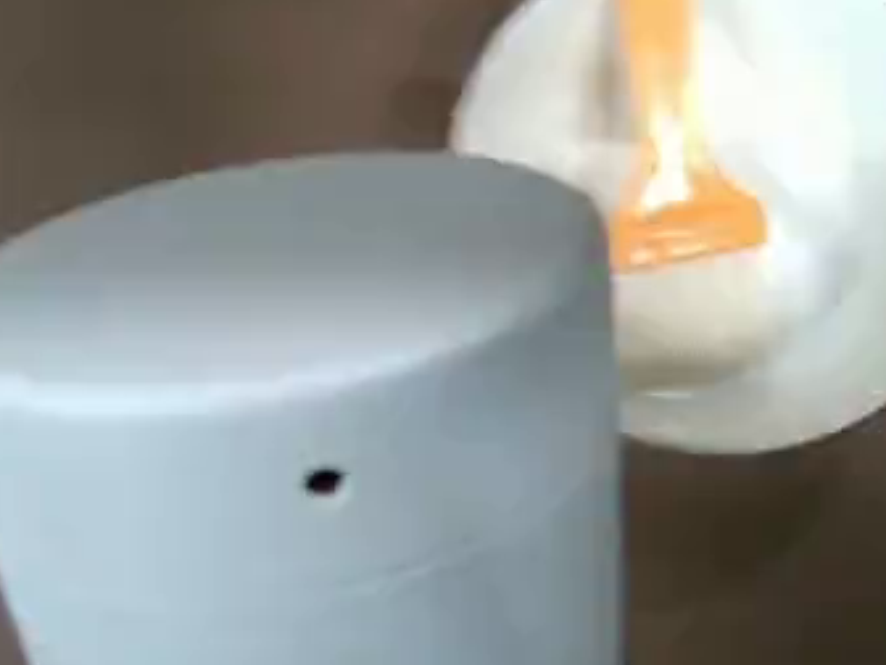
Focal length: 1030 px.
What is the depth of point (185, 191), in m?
0.10
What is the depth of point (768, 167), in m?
0.24
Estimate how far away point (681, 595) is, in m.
0.26
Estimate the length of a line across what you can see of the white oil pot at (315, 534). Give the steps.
Physical span ≈ 5.1 cm
Edge pixels: (1, 588), (620, 559)
Apparent span = √((620 - 1)² + (588 - 559)²) = 620 px
